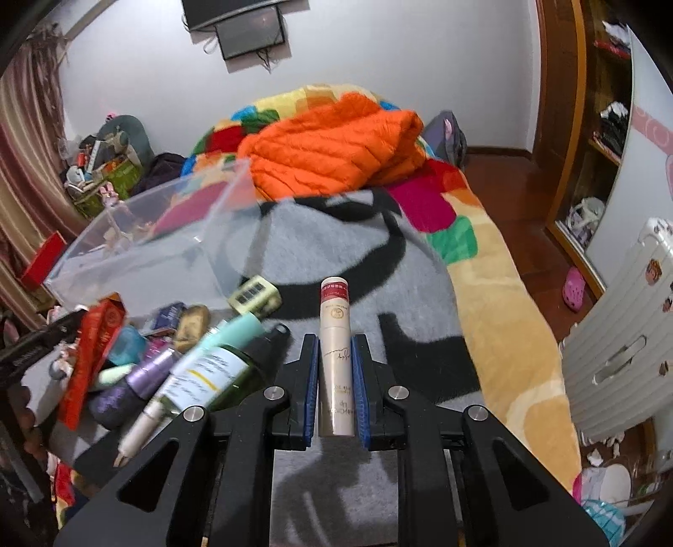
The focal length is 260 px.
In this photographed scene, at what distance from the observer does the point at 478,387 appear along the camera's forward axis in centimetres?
13.0

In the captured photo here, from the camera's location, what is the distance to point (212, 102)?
1.308m

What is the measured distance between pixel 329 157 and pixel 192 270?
15.46 inches

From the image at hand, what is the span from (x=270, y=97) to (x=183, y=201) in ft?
2.524

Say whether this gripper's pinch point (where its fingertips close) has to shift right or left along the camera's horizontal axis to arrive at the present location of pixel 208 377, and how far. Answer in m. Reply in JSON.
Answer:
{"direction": "left", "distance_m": 0.060}

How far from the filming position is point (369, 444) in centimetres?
6.2

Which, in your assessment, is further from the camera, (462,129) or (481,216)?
(462,129)

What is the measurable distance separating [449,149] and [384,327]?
1.615 m

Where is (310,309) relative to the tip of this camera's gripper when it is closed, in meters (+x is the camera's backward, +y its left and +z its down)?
(-0.062, 0.017, -0.015)

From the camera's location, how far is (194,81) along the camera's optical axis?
3.820 ft

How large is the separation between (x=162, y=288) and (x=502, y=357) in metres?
0.369

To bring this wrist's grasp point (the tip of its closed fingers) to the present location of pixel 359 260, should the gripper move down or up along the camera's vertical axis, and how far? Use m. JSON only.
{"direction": "up", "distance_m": 0.052}

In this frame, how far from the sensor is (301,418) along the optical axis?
68mm

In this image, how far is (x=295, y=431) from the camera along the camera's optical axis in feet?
0.206

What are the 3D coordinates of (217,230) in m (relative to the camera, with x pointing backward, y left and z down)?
(-0.176, 0.083, -0.036)

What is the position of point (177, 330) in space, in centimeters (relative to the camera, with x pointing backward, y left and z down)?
(-17.4, 11.9, 4.0)

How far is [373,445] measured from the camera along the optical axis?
62mm

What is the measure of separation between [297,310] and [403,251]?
0.102 metres

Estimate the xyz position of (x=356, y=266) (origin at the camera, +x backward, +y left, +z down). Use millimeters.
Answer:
(-213, -21, -10)

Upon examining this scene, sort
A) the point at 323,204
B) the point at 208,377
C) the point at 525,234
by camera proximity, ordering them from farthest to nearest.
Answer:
the point at 525,234
the point at 323,204
the point at 208,377

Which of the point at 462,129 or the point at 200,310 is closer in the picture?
the point at 200,310

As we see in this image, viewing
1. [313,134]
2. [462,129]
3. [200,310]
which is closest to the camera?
[200,310]

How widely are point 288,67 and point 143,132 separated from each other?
111.6 cm

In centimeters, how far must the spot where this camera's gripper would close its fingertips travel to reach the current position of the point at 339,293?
3.0

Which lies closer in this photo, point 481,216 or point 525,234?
point 481,216

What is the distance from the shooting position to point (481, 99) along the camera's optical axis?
4.382 ft

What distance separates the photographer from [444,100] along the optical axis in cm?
138.6
